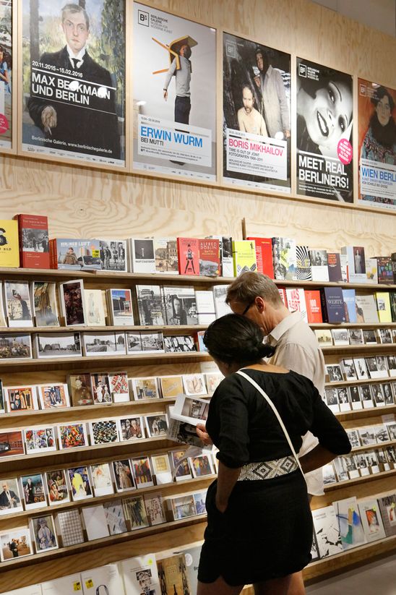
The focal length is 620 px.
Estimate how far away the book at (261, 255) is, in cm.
425.0
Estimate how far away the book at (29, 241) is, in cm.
327.0
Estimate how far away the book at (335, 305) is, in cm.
454.3
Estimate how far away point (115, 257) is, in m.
3.584
